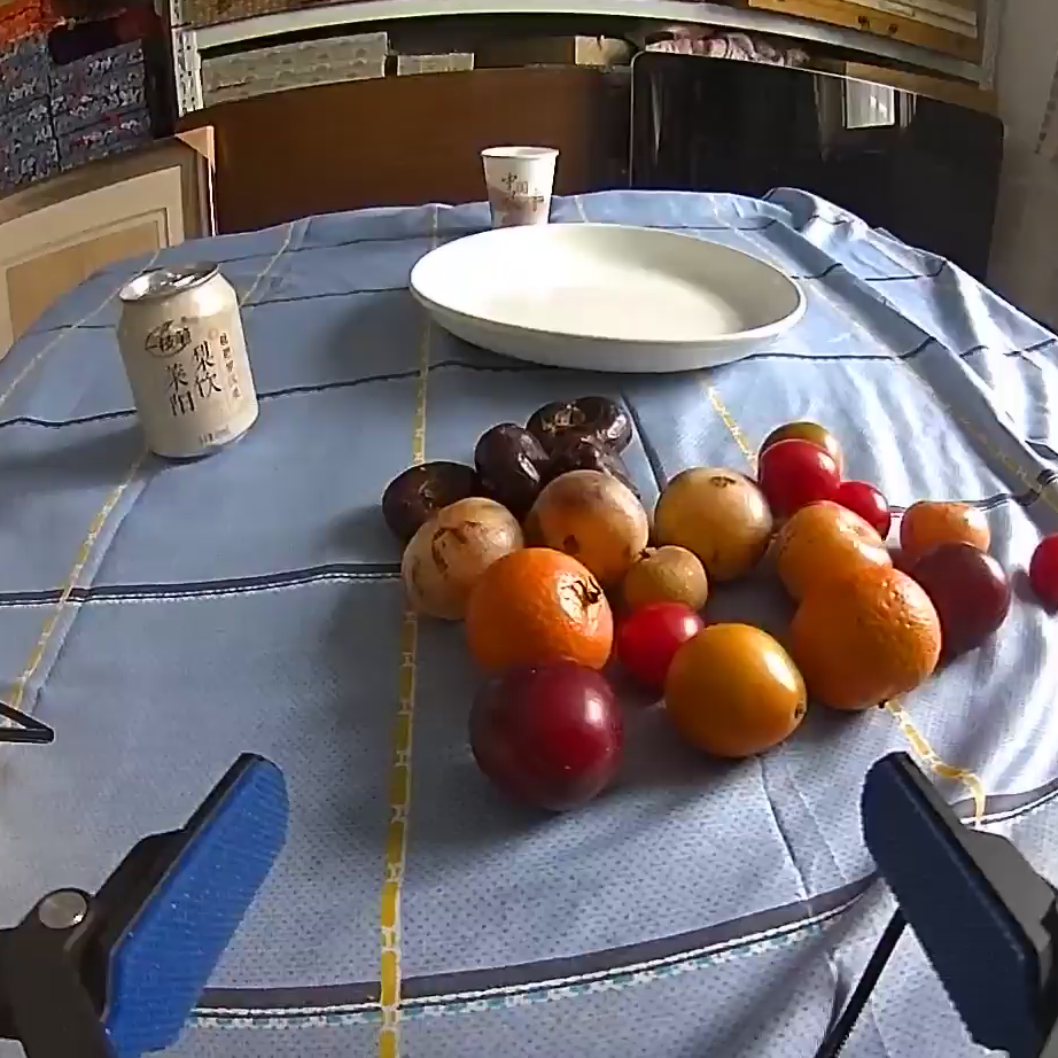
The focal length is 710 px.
Operator: If y counts upward from the bottom of the image, does max(y of the red plum, y of the paper cup) equal the y of the red plum?
Robot: no
Operator: If rows were numbered upward starting from the bottom edge, which of the red plum or the paper cup would be in a higher-numbered row?
Robot: the paper cup
